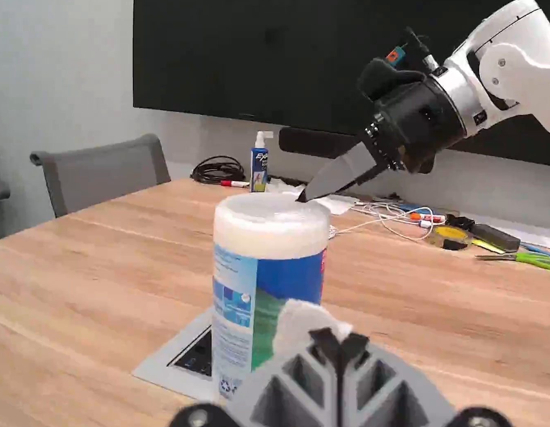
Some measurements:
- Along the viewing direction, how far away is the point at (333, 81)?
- It's roughly 1.134 metres from the lens.
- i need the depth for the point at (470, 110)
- Looks like 0.346 metres.
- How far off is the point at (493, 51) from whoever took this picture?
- About 0.336 metres.
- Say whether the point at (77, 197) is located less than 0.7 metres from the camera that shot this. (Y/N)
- N
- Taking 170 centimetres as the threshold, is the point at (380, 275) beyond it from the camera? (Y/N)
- N
